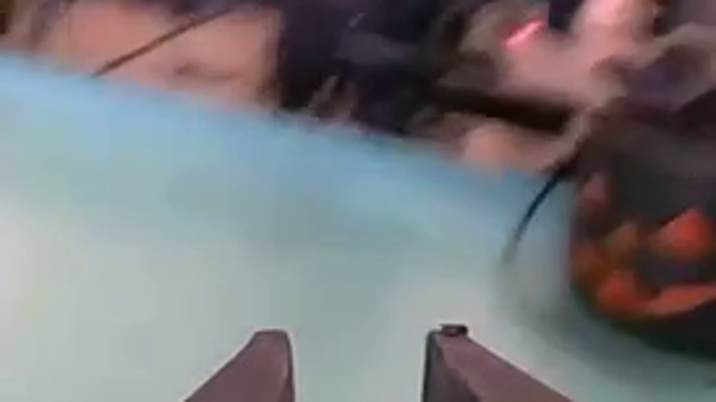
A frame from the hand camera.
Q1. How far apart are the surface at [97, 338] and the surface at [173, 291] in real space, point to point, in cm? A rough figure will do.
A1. Around 7 cm

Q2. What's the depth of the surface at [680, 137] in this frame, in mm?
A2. Around 563 mm

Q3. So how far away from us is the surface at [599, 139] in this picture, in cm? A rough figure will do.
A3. Around 60 cm

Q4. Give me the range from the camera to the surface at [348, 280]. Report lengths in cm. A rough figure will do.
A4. Around 57 cm

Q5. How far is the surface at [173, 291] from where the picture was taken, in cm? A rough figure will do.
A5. Around 49 cm

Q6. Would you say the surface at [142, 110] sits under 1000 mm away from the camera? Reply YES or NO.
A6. YES

